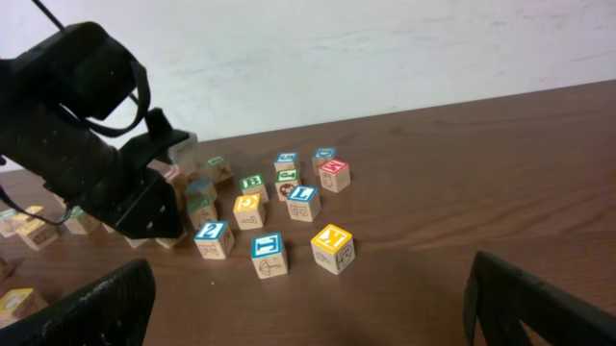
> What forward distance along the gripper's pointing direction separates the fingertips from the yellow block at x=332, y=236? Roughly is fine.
~18 cm
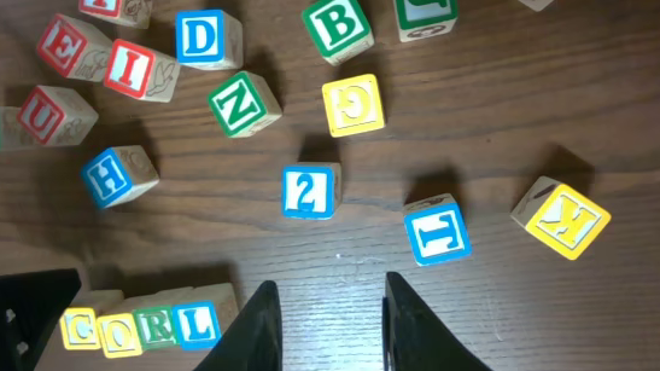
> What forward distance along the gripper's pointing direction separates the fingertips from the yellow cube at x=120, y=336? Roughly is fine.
~12 cm
